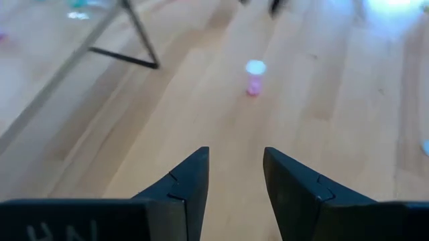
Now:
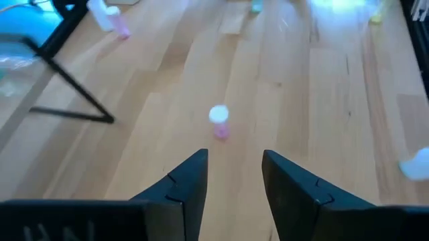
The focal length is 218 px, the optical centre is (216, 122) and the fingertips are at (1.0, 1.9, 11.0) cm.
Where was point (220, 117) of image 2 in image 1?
[256, 70]
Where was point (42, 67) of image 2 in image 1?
[115, 1]
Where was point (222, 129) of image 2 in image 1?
[255, 86]
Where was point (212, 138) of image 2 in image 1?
[243, 94]
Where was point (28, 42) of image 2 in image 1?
out of view
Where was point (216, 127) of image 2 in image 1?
[249, 84]
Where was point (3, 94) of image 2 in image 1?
[78, 18]
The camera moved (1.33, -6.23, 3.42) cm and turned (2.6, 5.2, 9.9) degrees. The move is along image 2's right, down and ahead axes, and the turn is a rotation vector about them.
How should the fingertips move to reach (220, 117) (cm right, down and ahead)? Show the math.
Same point in image 1: (256, 70)
Lens distortion: small
Corrected for the turn = (256, 70) rotated by (-2.6, -5.2, -9.9) degrees = (227, 77)
Shift in y = 77 - 117 = -40 px
Pixels from centre = 77 - 122 = -45 px
Depth = (focal length × move down - pixels from centre × move ahead) / shift = (218 × (-6.23) - (-45) × 3.42) / (-40) = (-1358.14 - (-153.9)) / (-40) = -1204.24 / (-40) = 30.1 cm
Right of the camera = (x - centre x) × depth / focal length = (220 - 216) × 30.1 / 218 = 0.6 cm
Down from the camera = (y - centre y) × depth / focal length = (117 - 122) × 30.1 / 218 = -0.7 cm
From the fingertips = (right, down, depth) - fingertips = (0.6, -0.7, 30.1) - (1.0, 1.9, 11.0) = (-0.4, -2.6, 19.1) cm
Would the fingertips close on that exact spot? no
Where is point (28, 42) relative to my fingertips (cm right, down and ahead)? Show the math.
Same point in image 1: out of view, so can't triangulate
Depth by eye ≈ 21.7 cm
Right of the camera ≈ -19.0 cm
Down from the camera ≈ -8.1 cm
From the fingertips = (right, down, depth) - fingertips = (-19.0, -8.1, 21.7) - (1.0, 1.9, 11.0) = (-20.0, -10.0, 10.7) cm
Would the fingertips close on that exact spot? no
